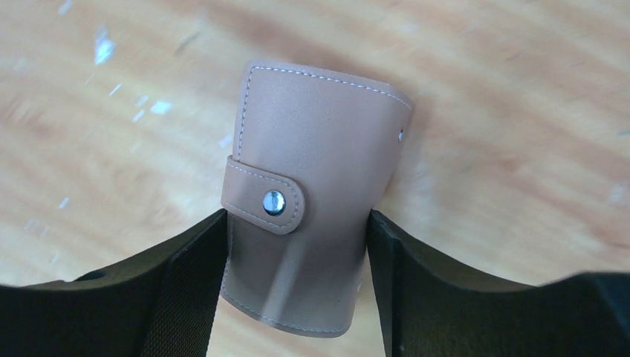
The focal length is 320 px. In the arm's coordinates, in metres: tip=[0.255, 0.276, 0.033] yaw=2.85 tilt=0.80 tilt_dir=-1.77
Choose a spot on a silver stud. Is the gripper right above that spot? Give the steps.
Silver stud: pixel (274, 204)
Going straight down, the gripper lands at: (299, 218)
Gap right in the image ≈ -0.006 m
Gap up in the image ≈ 0.011 m
Image right, in the arm's axes = (cos(yaw), sin(yaw)) = (cos(2.85), sin(2.85)) = (-0.958, 0.287)
Image up, in the arm's axes = (-sin(yaw), cos(yaw)) = (-0.287, -0.958)
Move = gap right × image right + gap up × image up = -0.006 × (-0.958, 0.287) + 0.011 × (-0.287, -0.958) = (0.003, -0.012) m
Goal = tip + move = (0.255, 0.276) + (0.003, -0.012) = (0.258, 0.264) m
Distance to move = √(0.003² + (-0.012)²) = 0.012 m
Lined up (within 0.02 m)? 0.012 < 0.02, so yes
